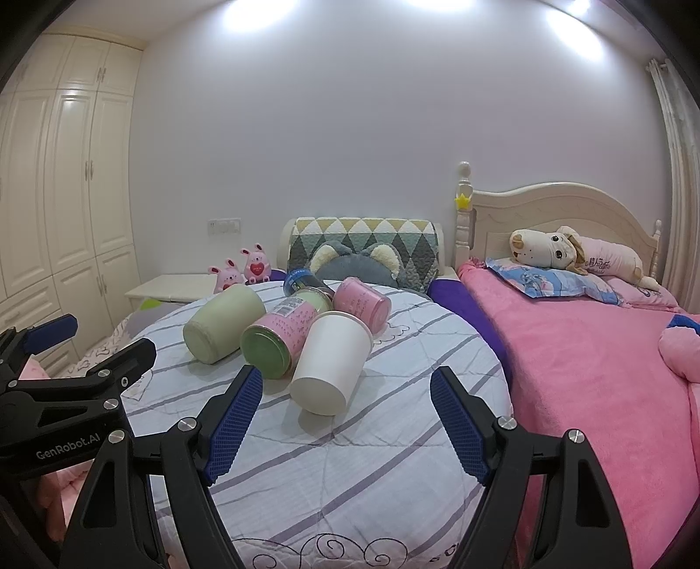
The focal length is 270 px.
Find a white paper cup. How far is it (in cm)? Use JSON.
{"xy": [339, 344], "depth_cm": 24.7}
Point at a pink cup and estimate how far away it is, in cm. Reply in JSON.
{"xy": [355, 297], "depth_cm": 37.1}
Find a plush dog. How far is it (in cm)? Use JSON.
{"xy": [565, 250], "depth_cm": 89.1}
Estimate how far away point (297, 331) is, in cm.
29.0
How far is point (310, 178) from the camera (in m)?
1.240
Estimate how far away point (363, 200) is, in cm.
124.5
